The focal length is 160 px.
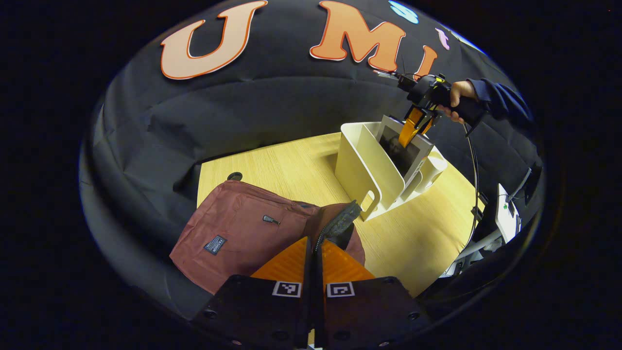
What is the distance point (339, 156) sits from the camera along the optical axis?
0.467 m

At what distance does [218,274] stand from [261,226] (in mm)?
144

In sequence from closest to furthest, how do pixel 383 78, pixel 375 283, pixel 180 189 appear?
1. pixel 375 283
2. pixel 180 189
3. pixel 383 78

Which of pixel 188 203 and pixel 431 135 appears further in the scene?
pixel 431 135

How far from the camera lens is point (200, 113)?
33.2cm

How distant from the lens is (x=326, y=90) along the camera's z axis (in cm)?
43.8

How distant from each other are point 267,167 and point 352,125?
0.329 meters

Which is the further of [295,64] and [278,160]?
[278,160]

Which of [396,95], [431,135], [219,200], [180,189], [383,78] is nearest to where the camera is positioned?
[219,200]

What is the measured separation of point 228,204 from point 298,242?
23.8 cm

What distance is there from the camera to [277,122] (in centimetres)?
49.7

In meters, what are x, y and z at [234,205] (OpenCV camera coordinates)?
(-0.162, 0.068, 0.302)

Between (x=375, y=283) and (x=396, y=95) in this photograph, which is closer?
(x=375, y=283)

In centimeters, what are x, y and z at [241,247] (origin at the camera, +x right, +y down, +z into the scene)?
(-12.8, 14.8, 24.3)

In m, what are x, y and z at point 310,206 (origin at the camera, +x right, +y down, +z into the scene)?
(0.001, 0.074, 0.340)

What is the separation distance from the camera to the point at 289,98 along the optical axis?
0.426 m

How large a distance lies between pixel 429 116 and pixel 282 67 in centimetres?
39.4

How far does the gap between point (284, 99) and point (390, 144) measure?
352 millimetres

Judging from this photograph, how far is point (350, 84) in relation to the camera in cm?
44.0

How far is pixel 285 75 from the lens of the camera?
34.5cm

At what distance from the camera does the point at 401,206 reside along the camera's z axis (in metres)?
0.438

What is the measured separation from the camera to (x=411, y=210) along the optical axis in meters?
0.427

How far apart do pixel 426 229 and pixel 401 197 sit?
0.161 metres
